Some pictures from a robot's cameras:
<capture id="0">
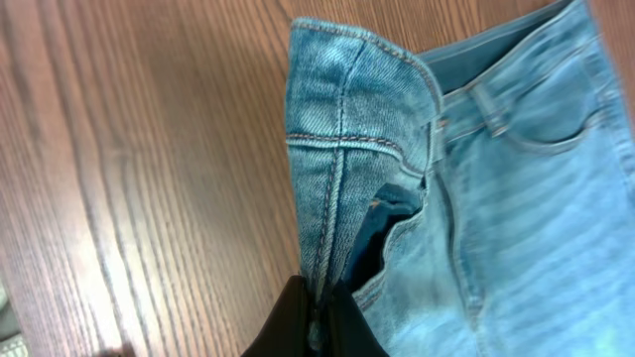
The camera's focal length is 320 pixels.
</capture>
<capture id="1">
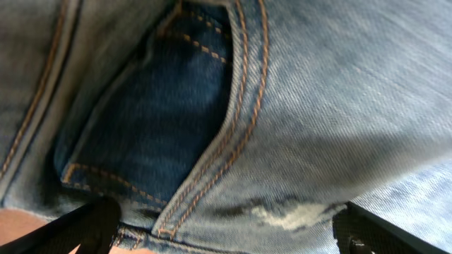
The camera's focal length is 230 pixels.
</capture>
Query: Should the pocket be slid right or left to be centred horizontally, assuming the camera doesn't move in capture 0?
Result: left
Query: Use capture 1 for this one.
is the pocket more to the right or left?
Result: left
